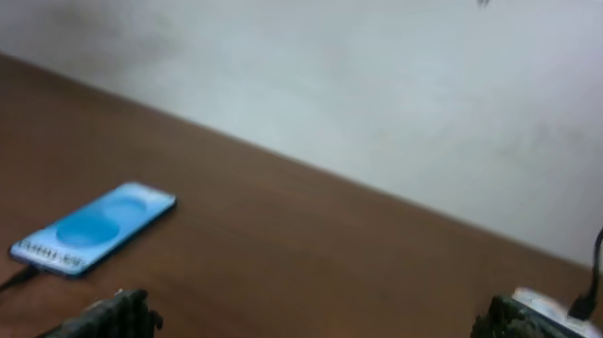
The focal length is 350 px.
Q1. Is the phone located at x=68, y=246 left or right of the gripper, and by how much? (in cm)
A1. Left 24.3cm.

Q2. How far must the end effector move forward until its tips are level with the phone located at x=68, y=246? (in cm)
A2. 20.6cm.

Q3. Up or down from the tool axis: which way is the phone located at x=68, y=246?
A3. Down.

